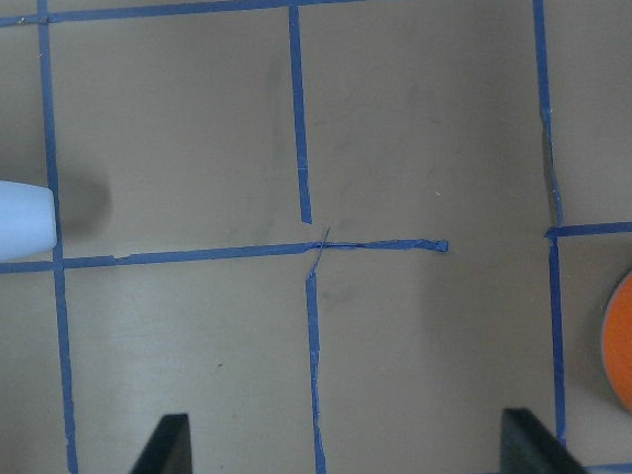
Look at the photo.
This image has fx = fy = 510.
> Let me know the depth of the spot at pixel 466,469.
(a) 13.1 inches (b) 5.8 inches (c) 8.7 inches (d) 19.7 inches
(d)
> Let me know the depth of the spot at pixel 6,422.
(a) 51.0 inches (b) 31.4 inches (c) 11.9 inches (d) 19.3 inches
(d)
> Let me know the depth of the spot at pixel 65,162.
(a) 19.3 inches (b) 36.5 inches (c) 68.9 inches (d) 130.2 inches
(a)
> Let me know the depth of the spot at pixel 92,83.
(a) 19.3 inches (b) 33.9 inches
(a)
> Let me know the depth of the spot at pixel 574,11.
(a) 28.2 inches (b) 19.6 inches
(b)
